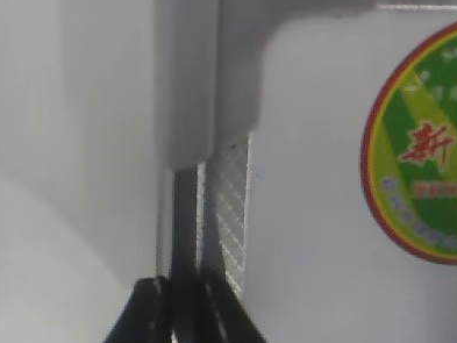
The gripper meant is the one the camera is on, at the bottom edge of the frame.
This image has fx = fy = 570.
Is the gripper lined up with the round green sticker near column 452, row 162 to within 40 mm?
No.
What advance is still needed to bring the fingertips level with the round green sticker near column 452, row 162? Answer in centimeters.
1.7 cm ahead.
